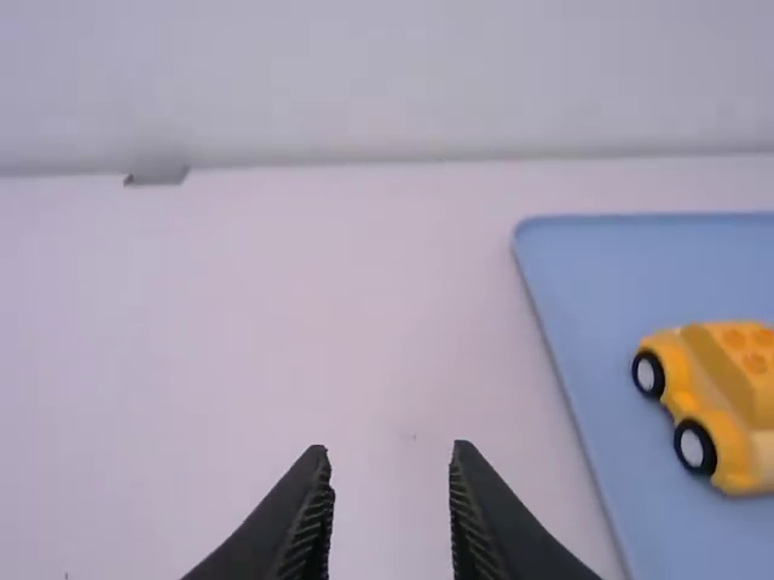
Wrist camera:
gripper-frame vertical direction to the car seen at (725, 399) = down
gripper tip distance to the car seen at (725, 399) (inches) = 8.7
